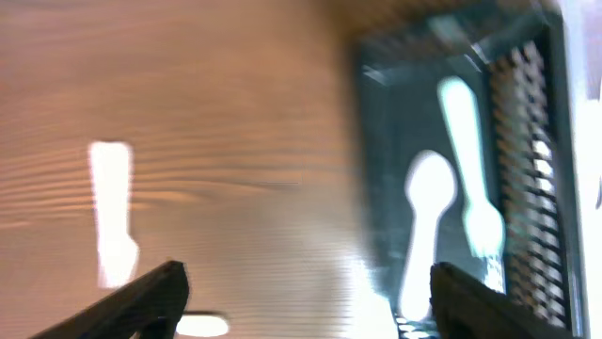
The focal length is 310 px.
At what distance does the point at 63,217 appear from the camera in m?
0.35

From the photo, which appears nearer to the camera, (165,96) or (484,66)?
(484,66)

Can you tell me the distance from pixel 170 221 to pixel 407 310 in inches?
10.36

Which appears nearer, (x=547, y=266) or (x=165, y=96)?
(x=547, y=266)

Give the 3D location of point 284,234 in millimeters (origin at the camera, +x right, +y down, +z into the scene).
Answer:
(-19, 66, 314)

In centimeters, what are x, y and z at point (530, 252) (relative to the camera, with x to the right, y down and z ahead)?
(20.3, 7.3, 26.8)

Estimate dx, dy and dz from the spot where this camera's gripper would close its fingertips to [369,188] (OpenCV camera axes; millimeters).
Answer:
(65, -16, 199)

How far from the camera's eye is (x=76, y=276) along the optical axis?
14.24 inches

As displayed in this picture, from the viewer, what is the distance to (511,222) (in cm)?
27.5

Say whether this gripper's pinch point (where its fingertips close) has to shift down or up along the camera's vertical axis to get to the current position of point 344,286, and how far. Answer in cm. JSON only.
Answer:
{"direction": "down", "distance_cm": 8.4}

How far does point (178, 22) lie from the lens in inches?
12.10

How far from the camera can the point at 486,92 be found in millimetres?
266

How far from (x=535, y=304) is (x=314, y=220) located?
20.8 cm

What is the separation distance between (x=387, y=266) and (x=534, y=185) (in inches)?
5.82

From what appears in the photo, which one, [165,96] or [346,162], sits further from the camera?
[165,96]

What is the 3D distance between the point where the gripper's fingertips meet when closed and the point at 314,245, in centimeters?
21.9

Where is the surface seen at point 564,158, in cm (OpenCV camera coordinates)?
(21.6, -0.9, 24.9)

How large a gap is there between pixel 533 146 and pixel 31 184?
528 mm

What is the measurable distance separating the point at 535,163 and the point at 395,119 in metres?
0.12

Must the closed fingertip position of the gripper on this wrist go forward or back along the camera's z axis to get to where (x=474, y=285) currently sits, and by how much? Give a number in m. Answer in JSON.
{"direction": "back", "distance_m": 0.022}

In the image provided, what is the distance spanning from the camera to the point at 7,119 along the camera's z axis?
353mm

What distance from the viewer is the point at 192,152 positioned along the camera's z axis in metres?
0.32

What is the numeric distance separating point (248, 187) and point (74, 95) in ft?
0.73

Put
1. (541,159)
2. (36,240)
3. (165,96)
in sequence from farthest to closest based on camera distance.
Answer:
(36,240)
(165,96)
(541,159)

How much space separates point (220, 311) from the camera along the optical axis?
335 millimetres

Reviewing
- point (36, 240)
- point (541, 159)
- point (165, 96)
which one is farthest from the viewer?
point (36, 240)

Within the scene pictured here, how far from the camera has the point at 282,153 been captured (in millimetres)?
305
